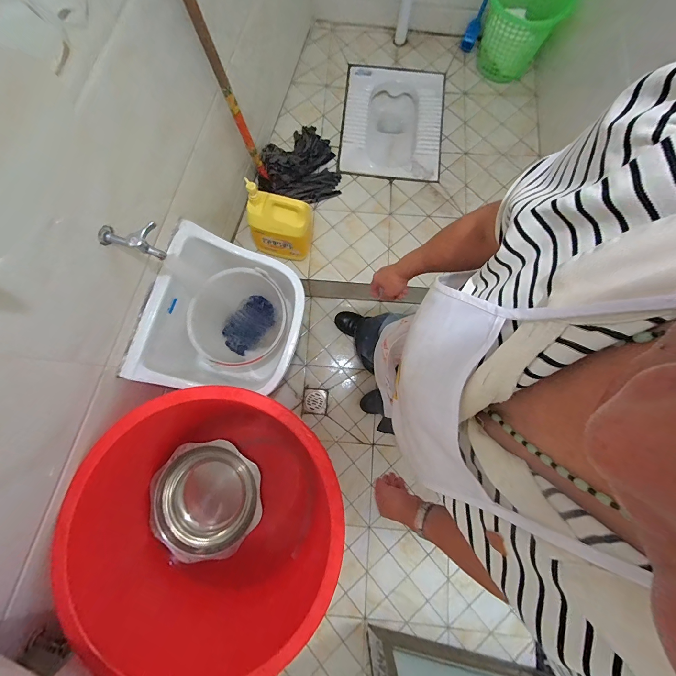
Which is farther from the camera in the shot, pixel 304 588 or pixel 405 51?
pixel 405 51

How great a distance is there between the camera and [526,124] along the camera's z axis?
48.44 inches

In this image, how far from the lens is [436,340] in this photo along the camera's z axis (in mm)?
289

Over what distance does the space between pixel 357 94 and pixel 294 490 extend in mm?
1604

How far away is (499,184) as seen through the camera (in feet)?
4.017

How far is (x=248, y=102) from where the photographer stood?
1213 millimetres

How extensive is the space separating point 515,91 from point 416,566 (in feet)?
6.191

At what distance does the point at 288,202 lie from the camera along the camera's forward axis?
96.1cm

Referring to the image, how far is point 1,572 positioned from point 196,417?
570 millimetres

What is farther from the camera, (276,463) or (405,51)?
(405,51)

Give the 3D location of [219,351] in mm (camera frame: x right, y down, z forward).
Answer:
(-395, 43, 1038)

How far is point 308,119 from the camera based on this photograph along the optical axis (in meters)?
1.312

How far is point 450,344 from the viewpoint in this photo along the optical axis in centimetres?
27.1

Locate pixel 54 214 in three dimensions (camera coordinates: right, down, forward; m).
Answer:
(-0.575, -0.251, 0.619)

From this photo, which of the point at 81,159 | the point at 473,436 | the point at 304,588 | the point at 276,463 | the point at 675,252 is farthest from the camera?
the point at 276,463

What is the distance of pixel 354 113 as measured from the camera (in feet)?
4.358

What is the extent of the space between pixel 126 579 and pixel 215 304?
809 mm

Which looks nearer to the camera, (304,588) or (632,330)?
(632,330)

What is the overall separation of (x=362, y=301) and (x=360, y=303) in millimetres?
13

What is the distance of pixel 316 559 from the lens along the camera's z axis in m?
0.961

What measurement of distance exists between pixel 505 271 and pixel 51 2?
0.734 metres

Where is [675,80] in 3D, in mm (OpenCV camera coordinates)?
(178, -136, 165)

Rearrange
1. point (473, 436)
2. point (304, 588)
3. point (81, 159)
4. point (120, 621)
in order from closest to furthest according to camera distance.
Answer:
point (473, 436)
point (81, 159)
point (120, 621)
point (304, 588)
